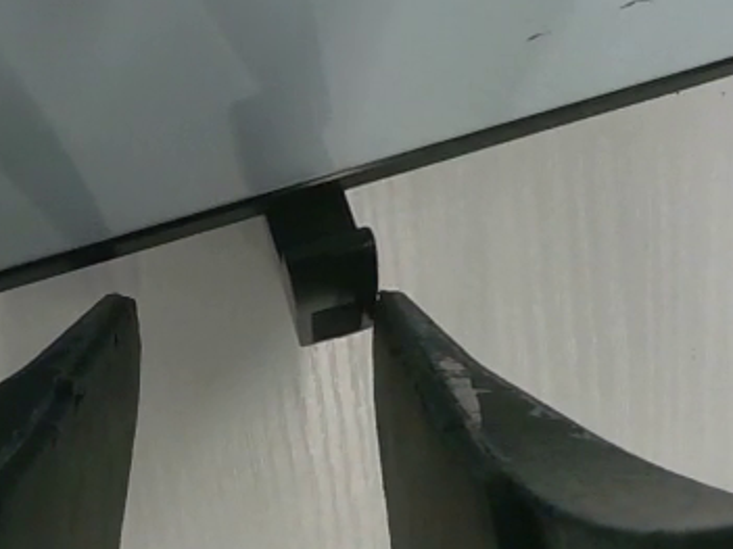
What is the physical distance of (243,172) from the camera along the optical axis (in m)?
0.120

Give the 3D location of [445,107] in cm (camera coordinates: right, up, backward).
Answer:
(1.1, 2.3, -12.4)

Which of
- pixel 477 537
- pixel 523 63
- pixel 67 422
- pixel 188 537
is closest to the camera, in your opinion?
pixel 477 537

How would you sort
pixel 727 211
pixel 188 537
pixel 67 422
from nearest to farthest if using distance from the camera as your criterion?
pixel 67 422, pixel 188 537, pixel 727 211

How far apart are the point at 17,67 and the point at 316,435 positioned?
106mm

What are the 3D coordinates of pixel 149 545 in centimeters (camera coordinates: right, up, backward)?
(-4.0, -5.0, -16.6)

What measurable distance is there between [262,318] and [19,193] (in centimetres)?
6.6

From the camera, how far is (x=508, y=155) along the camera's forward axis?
17.1cm

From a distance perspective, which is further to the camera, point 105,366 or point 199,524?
point 199,524

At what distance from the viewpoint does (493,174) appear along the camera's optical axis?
0.171 metres

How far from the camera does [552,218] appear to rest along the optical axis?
17.7cm

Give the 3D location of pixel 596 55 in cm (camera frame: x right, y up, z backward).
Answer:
(3.1, 3.0, -12.6)

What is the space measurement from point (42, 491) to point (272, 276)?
0.082 meters

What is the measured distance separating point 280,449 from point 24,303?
5.4cm

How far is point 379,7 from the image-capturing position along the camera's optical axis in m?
0.093

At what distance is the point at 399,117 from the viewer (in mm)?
121

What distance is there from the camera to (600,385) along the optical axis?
0.189 m

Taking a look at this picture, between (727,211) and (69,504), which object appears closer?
(69,504)

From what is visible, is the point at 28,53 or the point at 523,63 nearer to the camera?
the point at 28,53

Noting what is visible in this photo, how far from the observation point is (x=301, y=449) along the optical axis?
0.171 m

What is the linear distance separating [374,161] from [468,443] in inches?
2.25

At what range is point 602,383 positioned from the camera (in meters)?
0.189

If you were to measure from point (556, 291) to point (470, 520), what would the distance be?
0.367 ft
